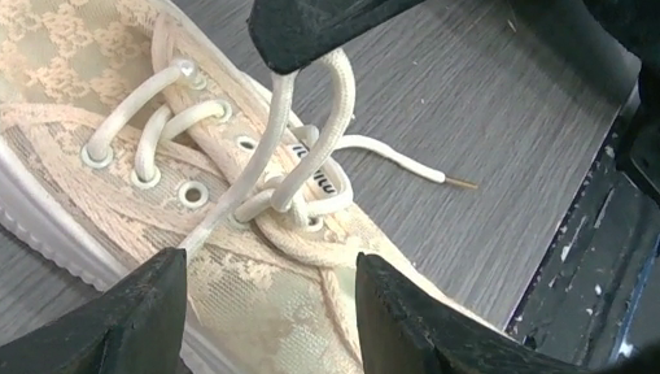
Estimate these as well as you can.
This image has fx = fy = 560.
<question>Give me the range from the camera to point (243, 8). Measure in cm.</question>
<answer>27.0 centimeters</answer>
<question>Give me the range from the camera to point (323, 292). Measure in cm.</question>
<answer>16.6 centimeters</answer>
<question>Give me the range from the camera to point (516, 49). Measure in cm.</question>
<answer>37.1 centimeters</answer>
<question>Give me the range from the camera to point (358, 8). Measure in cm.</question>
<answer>11.1 centimeters</answer>
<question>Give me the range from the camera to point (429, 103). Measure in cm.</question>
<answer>31.3 centimeters</answer>
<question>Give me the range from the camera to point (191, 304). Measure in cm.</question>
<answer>15.8 centimeters</answer>
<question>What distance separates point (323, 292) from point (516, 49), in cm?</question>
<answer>26.6 centimeters</answer>
